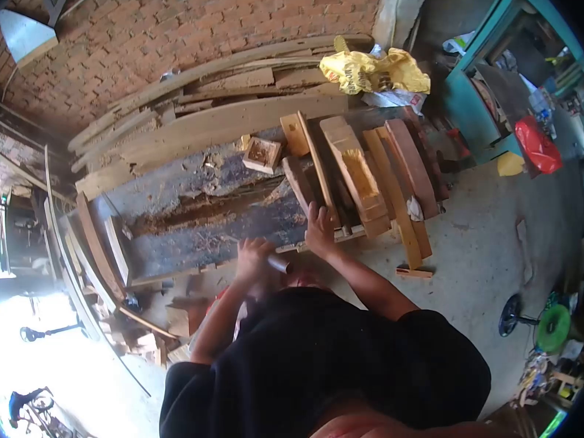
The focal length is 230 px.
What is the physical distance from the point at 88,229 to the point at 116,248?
0.221 m

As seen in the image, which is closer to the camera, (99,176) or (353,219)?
(353,219)

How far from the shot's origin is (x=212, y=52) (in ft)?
3.779

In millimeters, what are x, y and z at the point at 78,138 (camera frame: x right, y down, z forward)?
(-1461, -565, 958)

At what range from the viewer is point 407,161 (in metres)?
0.678

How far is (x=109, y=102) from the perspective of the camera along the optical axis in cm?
110.7

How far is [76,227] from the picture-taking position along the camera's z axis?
2.255ft

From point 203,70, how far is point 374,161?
45.90 inches

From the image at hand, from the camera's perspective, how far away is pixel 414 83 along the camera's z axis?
1091 millimetres

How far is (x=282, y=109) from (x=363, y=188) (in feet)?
2.216

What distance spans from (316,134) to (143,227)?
705 millimetres

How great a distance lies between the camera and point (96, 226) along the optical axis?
69.6 centimetres

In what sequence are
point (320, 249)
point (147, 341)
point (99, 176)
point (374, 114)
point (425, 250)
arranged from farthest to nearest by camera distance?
1. point (147, 341)
2. point (99, 176)
3. point (374, 114)
4. point (425, 250)
5. point (320, 249)

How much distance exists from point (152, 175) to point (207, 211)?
0.276 metres

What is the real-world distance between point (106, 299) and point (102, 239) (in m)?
0.247

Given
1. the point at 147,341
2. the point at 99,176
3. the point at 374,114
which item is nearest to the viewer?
the point at 374,114

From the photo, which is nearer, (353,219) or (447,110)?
(353,219)

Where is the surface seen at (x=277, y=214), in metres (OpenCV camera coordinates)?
(-0.044, -0.014, 0.693)

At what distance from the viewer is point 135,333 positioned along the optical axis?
1.222m

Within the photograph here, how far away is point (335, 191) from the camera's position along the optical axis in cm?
67.4

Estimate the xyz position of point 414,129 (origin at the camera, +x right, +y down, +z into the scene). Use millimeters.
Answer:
(462, -333, 711)

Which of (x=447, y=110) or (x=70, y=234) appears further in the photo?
(x=447, y=110)

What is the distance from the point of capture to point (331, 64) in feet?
3.545
